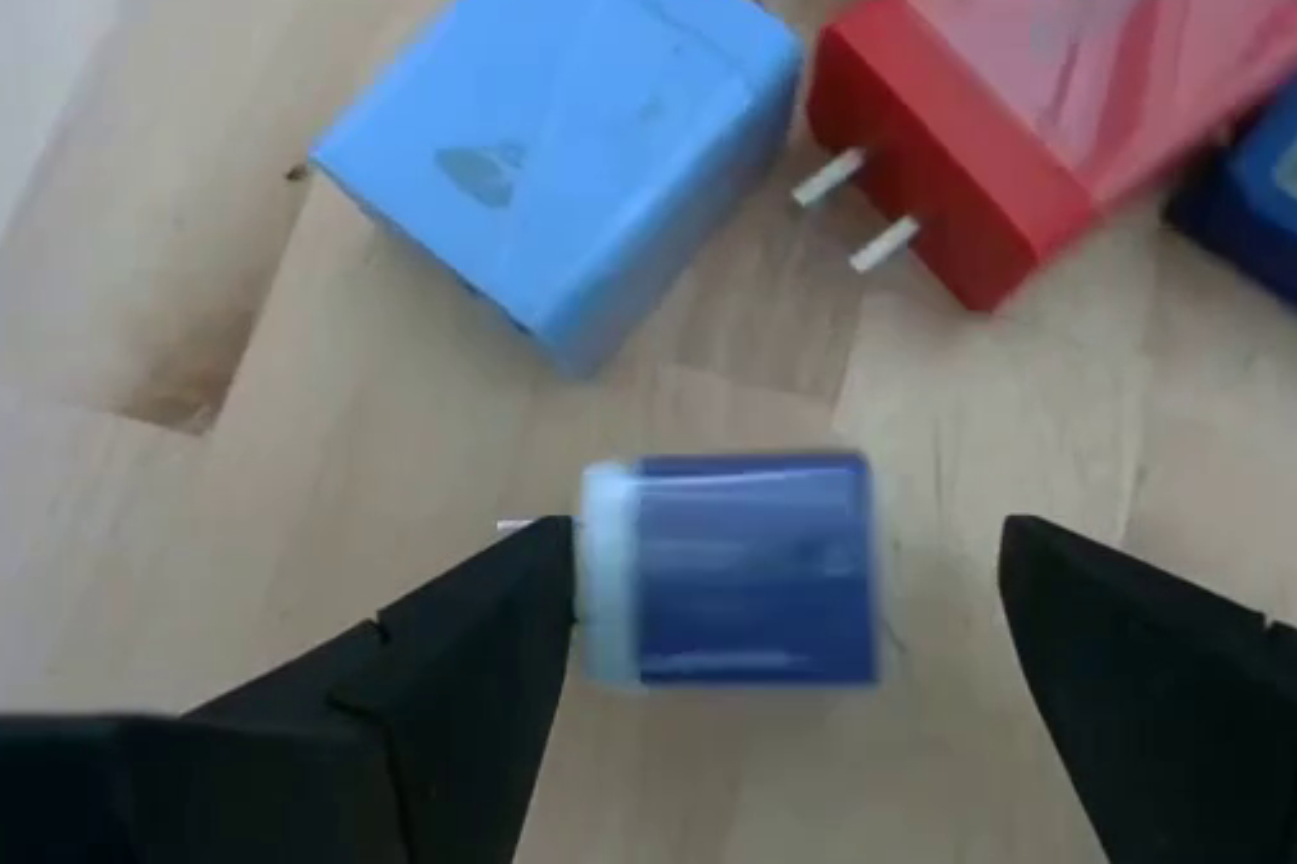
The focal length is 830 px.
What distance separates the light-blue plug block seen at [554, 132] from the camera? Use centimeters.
~10.6 centimeters
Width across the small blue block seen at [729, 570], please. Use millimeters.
~34 millimeters
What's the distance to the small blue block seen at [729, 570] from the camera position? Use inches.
~3.7 inches
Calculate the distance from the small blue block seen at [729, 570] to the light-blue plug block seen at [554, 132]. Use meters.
~0.059 meters
